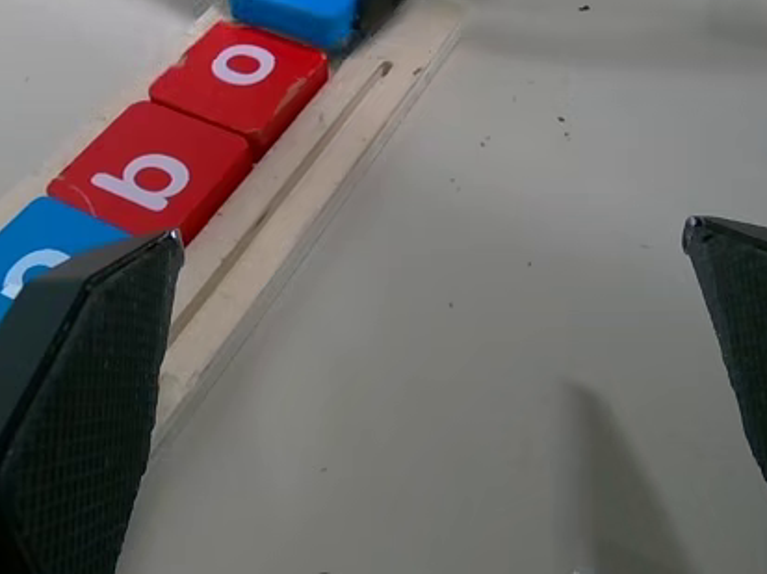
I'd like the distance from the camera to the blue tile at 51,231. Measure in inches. Estimated at 5.2 in.
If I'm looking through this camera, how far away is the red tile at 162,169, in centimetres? About 14.3 cm.
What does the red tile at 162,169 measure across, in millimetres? I'd estimate 29 mm.
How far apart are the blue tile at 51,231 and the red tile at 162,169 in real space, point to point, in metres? Around 0.024 m, point to point.
